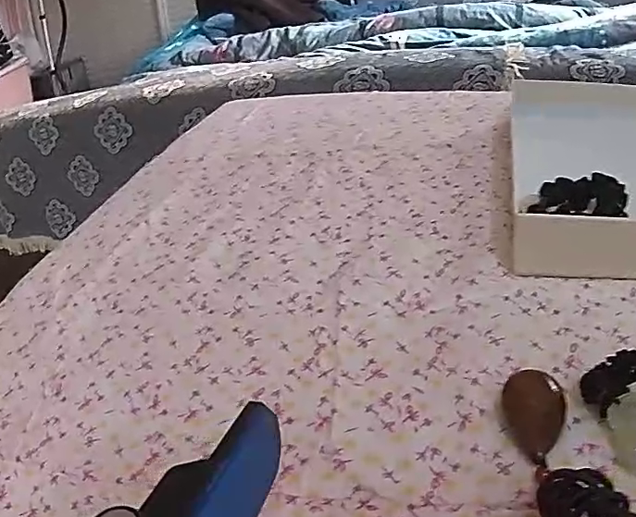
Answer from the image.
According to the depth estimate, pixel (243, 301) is twenty-nine centimetres from the camera.
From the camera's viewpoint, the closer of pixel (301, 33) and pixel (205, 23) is pixel (301, 33).
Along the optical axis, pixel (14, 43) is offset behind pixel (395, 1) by fifty-seven centimetres.
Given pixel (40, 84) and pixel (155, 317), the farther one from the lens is pixel (40, 84).
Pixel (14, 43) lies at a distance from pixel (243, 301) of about three hundred forty-four centimetres.
